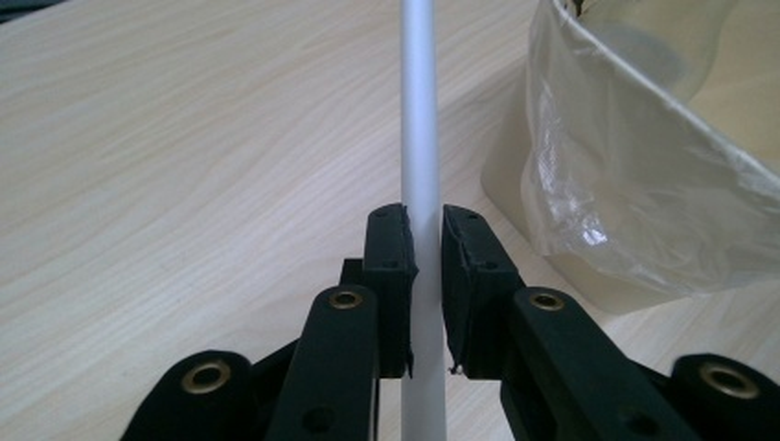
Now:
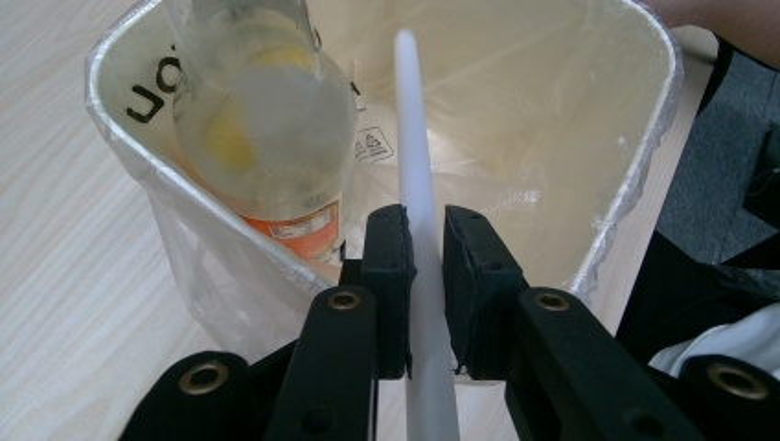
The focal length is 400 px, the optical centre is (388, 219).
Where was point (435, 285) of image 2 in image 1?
moved
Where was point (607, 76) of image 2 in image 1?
out of view
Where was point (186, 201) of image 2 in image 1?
[620, 73]
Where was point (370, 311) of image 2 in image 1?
on the gripper
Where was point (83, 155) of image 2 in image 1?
[373, 94]
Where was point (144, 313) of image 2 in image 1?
hidden
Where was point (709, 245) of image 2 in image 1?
out of view
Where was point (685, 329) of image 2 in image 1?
out of view
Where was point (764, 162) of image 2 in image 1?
out of view
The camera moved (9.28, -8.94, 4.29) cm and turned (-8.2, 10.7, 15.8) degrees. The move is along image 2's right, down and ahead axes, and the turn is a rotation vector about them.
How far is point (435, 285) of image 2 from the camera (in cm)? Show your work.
Match in image 1: it moved, so can't triangulate
Depth by eye ≈ 9.7 cm
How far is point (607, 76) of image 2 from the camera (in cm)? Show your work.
Match in image 1: out of view, so can't triangulate
Depth by eye ≈ 16.9 cm
